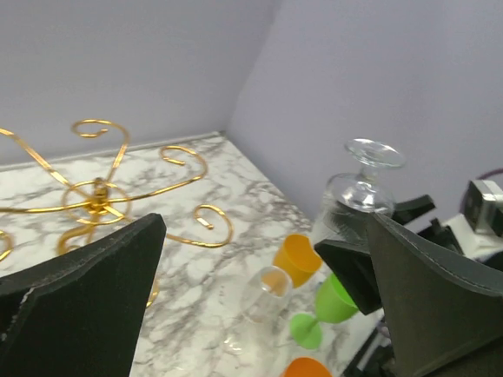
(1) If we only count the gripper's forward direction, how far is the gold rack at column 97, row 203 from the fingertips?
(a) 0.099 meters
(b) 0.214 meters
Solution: a
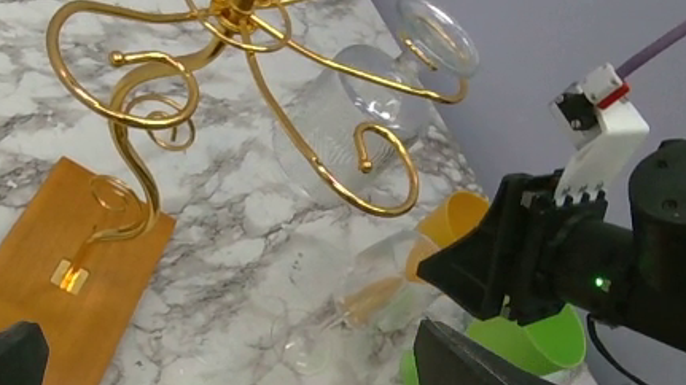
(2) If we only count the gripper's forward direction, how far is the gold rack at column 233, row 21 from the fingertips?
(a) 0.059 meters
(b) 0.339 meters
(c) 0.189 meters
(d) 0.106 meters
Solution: c
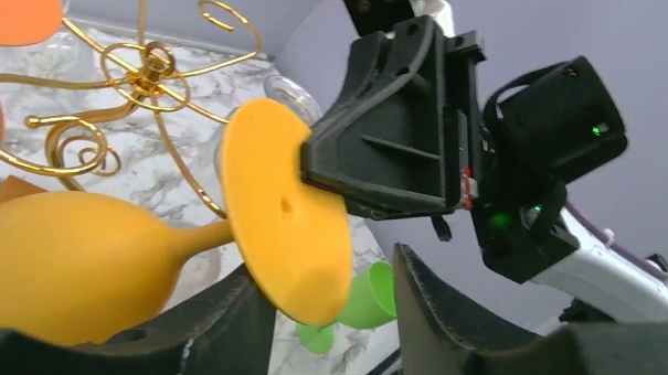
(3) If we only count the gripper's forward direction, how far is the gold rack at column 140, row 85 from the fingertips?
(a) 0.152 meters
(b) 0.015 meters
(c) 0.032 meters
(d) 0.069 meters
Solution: a
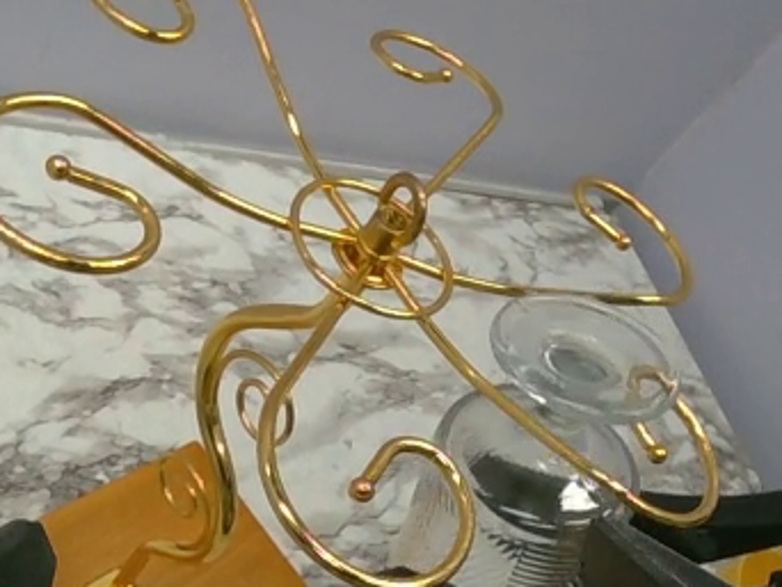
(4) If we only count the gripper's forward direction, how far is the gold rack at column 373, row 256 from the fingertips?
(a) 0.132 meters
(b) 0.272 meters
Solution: a
